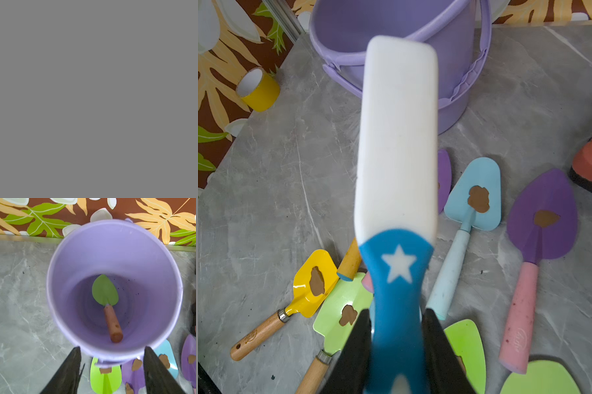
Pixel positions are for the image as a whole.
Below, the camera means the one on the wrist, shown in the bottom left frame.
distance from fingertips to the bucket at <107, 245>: 0.21m.
